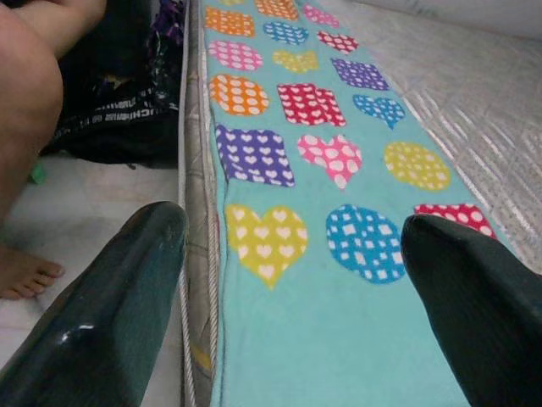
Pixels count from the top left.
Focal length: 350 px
In this picture, how far from the camera is the spot at (368, 192)? Roughly is fine. -> 22 inches
For the log: distance between the spot at (494, 252) and the spot at (279, 385)? Roughly is fine. -> 12 inches
Is the spot at (313, 385) farther from the camera than the spot at (514, 169)? -> no
Estimate the true distance between the spot at (168, 34) and the spot at (368, 192). Roughly is fine. -> 31 inches
I want to know how far the spot at (168, 34) is from the camera. Roughly is fine. -> 39 inches
Quick one: depth of the spot at (318, 153)? Roughly is fine. -> 24 inches
In the actual world, the spot at (313, 385) is how far from the spot at (318, 153)? Roughly is fine. -> 15 inches
Work out how far the spot at (279, 385) is from the camera's viewpoint. Roughly is fine. -> 13 inches
